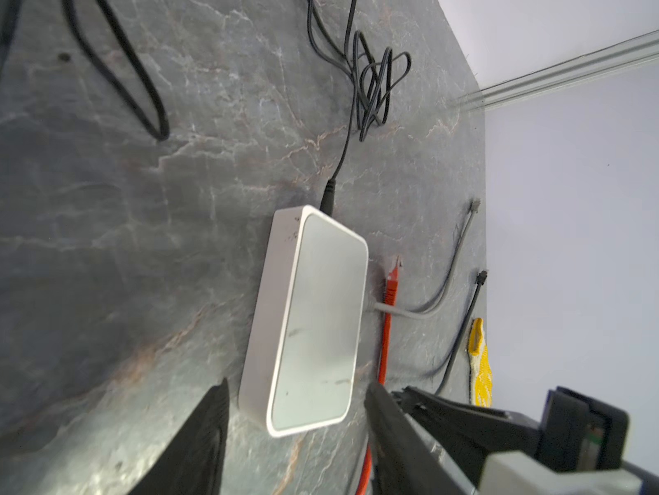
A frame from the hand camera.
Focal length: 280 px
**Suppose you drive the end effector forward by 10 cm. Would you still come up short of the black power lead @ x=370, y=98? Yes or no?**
yes

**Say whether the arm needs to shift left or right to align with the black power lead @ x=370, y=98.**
Looks like right.

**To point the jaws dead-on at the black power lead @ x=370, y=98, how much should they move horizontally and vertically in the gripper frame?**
You'd move 6.7 cm to the right and 8.5 cm up.

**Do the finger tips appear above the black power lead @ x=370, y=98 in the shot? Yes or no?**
No.

